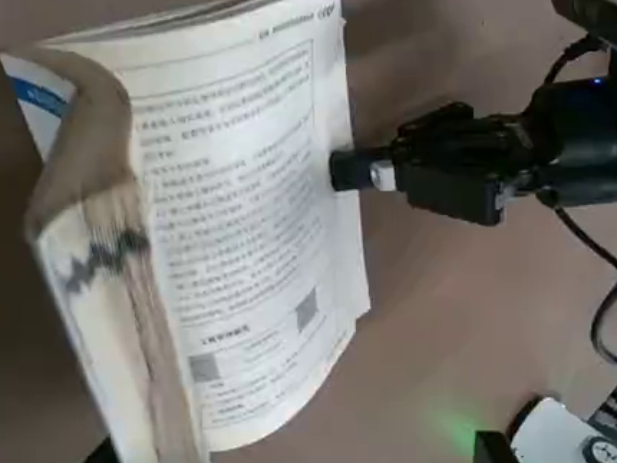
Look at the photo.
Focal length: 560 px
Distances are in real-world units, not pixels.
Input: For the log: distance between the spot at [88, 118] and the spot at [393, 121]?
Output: Around 27.7cm, point to point.
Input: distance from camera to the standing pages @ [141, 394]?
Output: I'd estimate 10.7cm.
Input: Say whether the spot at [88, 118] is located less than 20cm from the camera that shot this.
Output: yes
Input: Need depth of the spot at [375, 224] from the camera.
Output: It's roughly 40.2cm from the lens.
